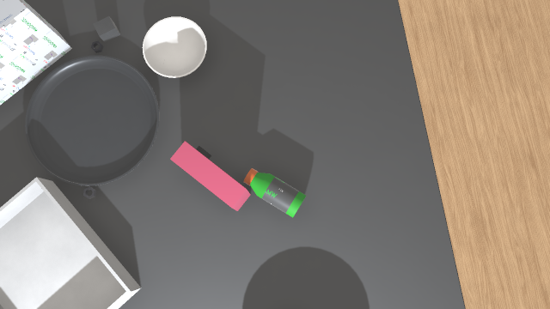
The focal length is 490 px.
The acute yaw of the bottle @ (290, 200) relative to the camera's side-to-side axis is 32 degrees.
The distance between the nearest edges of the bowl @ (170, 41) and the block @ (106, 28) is 6.1 cm.
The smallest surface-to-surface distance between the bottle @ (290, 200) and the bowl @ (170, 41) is 21.4 cm.
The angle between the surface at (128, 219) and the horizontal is 0 degrees.
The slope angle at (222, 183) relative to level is 0 degrees.
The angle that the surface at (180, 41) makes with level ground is 1 degree.
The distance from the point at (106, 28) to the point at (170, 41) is 12.1 cm.
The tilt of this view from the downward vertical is 10 degrees.
